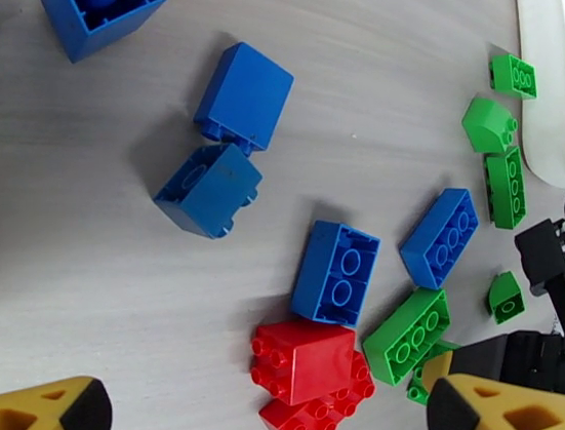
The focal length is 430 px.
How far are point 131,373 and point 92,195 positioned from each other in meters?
0.079

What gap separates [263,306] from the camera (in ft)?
0.690

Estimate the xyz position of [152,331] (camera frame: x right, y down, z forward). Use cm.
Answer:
(-5.6, 5.1, 17.7)

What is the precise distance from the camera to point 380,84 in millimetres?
250

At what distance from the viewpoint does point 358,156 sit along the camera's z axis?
9.52 inches

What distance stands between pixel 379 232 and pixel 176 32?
162 mm

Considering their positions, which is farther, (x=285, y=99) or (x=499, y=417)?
(x=285, y=99)

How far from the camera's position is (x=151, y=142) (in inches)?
6.74

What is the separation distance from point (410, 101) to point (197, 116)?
0.154 metres

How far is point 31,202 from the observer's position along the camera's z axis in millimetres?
144

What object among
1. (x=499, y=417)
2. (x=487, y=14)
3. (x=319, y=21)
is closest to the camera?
(x=499, y=417)

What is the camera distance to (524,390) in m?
0.078

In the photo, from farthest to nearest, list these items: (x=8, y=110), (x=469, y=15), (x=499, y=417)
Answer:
(x=469, y=15), (x=8, y=110), (x=499, y=417)

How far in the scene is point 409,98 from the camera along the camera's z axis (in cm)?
26.8

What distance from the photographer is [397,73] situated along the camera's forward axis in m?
0.259

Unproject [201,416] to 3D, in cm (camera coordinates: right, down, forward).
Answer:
(-3.9, 10.0, 19.4)

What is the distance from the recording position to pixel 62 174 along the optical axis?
0.493 feet

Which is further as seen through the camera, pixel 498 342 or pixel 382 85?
pixel 382 85

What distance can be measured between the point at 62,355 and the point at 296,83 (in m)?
0.169

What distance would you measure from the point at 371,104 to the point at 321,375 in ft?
0.504

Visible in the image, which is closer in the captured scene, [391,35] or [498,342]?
[498,342]

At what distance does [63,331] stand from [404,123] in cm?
22.8

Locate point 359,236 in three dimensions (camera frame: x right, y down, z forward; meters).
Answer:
(0.039, 0.011, 0.216)
